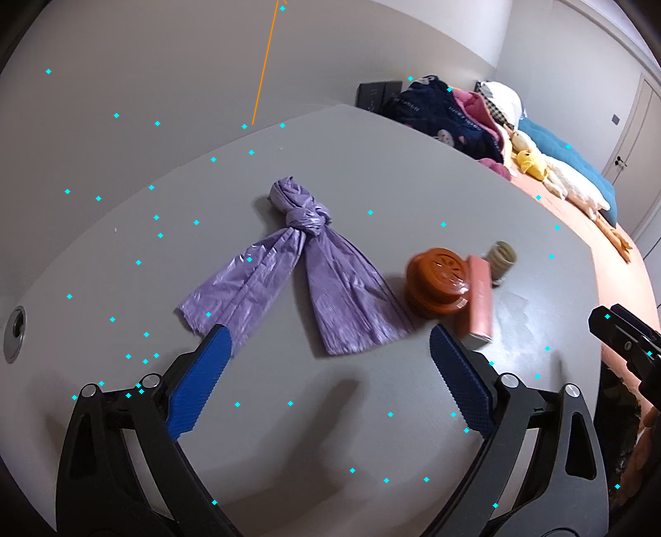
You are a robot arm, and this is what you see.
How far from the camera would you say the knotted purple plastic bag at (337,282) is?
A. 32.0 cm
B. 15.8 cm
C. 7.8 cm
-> B
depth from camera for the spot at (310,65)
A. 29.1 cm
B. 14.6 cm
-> A
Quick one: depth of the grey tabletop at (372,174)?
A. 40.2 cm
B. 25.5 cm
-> B
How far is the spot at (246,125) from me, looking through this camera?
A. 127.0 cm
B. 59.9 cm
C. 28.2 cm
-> C
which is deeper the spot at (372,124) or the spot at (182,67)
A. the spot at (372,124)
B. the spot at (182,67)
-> A
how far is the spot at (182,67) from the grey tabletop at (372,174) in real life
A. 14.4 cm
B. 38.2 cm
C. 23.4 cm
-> C
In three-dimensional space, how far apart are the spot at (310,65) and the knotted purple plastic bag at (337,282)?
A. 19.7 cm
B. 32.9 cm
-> B
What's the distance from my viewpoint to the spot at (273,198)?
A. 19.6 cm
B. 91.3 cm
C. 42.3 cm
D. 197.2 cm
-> A
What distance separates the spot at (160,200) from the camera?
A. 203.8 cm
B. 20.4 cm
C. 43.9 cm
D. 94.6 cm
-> B
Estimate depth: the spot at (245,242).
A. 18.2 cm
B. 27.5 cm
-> A
